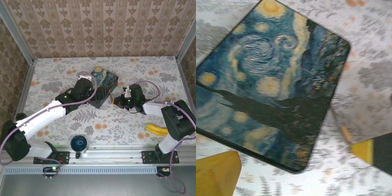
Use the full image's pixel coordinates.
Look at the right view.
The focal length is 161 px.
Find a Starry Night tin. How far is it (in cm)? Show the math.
Pixel: (266, 82)
Endpoints: (209, 55), (328, 106)
Size in the image = √((328 - 209)² + (106 - 55)²) = 129 px
Physical size ≈ 17.5 cm
Distance from the camera = focal length × physical size / size in the image = 161 × 17.5 / 129 = 21.8 cm
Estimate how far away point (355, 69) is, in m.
0.396
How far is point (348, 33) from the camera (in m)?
0.437
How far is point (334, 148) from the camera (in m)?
0.305
